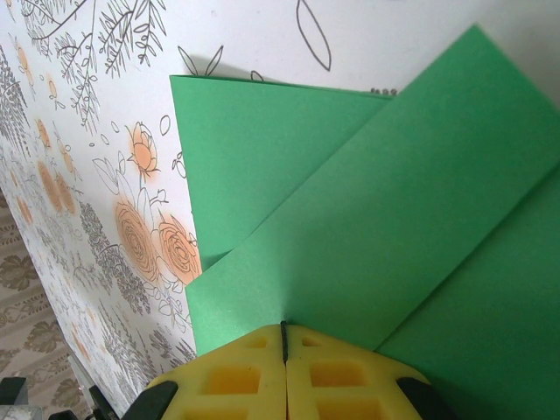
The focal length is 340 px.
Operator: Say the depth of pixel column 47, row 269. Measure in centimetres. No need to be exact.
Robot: approx. 43 cm
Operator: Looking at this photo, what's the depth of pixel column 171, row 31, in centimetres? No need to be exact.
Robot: approx. 8 cm
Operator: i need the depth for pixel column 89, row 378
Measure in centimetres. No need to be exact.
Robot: approx. 54 cm
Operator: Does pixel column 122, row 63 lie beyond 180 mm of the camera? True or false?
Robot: false
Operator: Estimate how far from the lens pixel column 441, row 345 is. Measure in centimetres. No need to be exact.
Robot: approx. 6 cm
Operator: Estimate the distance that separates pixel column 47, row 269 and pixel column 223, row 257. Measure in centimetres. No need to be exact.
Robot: approx. 44 cm
